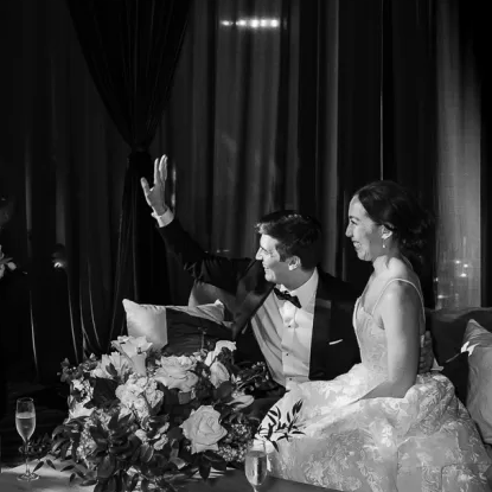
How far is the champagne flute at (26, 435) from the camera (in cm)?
266.8
